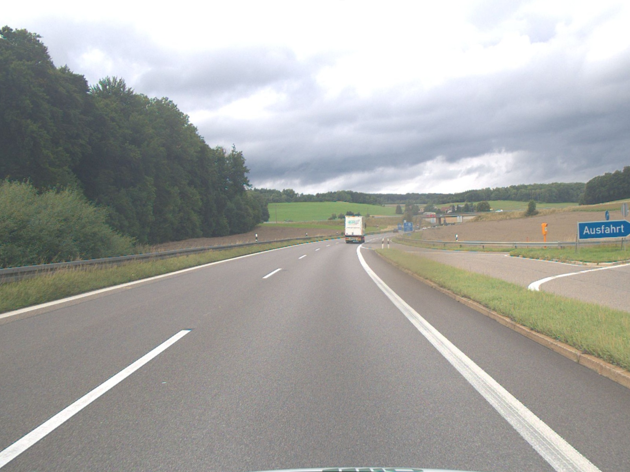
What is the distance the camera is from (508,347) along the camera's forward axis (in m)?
8.80

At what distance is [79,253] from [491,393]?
15.5 meters

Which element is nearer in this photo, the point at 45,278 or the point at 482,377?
the point at 482,377

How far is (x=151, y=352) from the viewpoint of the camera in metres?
8.32

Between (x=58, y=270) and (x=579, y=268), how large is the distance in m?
20.9

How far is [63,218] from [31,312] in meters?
6.81

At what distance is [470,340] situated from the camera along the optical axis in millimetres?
9371

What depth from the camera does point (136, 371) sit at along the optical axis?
7.20 m

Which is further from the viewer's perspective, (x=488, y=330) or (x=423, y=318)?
(x=423, y=318)

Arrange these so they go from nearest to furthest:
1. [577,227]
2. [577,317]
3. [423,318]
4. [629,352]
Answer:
[629,352] < [577,317] < [423,318] < [577,227]

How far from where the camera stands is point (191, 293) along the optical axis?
16473 millimetres

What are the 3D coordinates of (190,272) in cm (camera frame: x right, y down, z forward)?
(-489, 138, 2523)

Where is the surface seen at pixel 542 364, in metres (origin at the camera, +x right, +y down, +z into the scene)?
(2.76, 1.48, 7.60)

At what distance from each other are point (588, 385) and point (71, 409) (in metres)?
5.03

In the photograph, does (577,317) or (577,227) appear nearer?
(577,317)

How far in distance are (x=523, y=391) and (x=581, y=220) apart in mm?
31177

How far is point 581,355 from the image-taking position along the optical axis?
25.2 ft

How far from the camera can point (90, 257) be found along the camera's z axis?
797 inches

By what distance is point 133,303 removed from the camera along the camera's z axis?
14094 millimetres

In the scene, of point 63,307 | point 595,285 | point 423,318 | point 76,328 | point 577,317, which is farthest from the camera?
point 595,285

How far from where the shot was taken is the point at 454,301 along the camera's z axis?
14.5 meters

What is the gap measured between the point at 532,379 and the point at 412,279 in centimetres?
1540

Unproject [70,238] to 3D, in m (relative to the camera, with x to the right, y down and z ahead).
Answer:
(-7.16, 0.06, 18.93)
